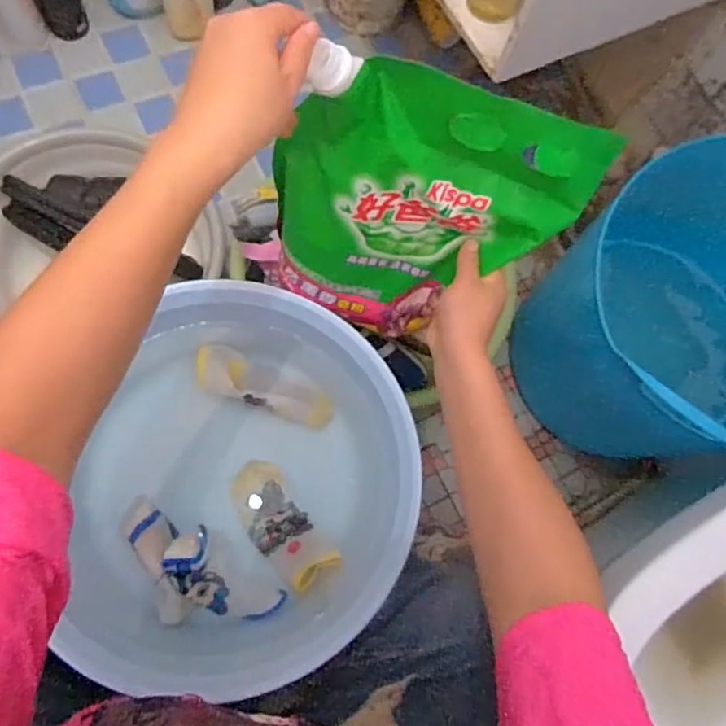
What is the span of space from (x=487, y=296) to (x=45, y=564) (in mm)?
385

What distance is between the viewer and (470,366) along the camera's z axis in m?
0.471

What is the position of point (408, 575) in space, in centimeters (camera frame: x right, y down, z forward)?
(4.5, 20.7, 55.2)

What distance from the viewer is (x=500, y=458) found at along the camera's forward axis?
43.2 centimetres

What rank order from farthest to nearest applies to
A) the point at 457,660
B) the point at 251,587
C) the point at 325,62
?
the point at 251,587, the point at 457,660, the point at 325,62

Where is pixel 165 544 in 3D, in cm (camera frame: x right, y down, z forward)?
(-19.9, 18.2, 57.3)

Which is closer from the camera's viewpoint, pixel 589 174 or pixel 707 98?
pixel 589 174

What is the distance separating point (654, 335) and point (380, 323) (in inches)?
24.32

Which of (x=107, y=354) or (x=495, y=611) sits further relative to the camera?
(x=495, y=611)

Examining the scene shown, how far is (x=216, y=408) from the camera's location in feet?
2.280

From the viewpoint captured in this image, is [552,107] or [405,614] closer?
[405,614]

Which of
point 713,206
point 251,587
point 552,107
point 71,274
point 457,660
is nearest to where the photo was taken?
point 71,274

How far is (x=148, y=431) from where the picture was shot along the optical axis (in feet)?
2.172

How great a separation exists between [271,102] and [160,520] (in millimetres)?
423

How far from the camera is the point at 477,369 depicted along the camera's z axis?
1.539ft

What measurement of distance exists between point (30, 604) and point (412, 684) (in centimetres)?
31.7

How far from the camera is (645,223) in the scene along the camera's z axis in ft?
3.267

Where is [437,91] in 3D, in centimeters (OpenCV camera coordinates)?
(5.3, -19.3, 40.5)

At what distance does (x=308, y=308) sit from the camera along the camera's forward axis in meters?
0.620

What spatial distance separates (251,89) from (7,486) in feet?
0.796

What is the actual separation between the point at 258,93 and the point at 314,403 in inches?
16.45

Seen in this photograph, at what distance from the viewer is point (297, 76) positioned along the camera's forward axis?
1.169 ft

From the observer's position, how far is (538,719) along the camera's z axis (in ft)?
0.992
